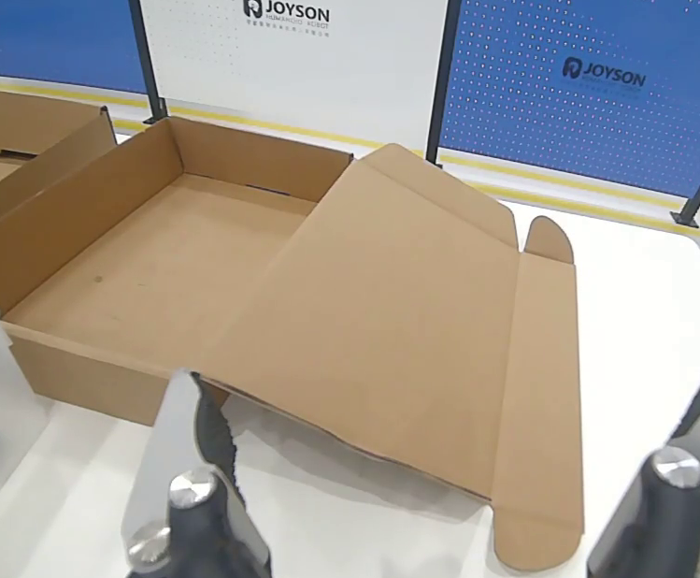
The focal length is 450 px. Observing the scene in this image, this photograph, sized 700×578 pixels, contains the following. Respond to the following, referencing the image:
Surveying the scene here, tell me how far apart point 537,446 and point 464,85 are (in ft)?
7.459

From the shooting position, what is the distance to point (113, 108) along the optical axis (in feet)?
9.026

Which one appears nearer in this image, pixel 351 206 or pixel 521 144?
pixel 351 206

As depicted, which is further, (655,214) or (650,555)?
(655,214)

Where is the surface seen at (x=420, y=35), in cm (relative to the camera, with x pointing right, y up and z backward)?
(32.8, 116.9, -216.3)

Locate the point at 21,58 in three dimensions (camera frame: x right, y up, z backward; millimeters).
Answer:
(-1731, 1217, -2739)

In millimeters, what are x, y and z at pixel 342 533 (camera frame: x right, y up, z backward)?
(-6, -149, -262)

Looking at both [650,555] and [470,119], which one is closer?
[650,555]

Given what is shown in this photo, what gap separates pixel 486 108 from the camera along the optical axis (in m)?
2.272

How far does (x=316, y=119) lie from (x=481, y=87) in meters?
0.881

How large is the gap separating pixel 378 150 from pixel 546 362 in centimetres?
29.0

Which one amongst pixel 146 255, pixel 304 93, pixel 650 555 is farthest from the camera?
pixel 304 93

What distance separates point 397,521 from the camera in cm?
26.6

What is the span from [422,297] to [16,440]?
0.295 metres

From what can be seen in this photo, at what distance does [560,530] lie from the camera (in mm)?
247

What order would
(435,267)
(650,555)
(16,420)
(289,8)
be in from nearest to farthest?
(650,555) < (16,420) < (435,267) < (289,8)

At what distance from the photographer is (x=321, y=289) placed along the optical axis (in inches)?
13.63

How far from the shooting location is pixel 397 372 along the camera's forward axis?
310mm

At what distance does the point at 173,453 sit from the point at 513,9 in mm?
2402

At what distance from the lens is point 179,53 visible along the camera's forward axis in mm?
2523

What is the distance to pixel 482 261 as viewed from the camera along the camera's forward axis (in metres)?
0.443

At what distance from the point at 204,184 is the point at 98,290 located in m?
0.192

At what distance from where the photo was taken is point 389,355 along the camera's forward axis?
317mm
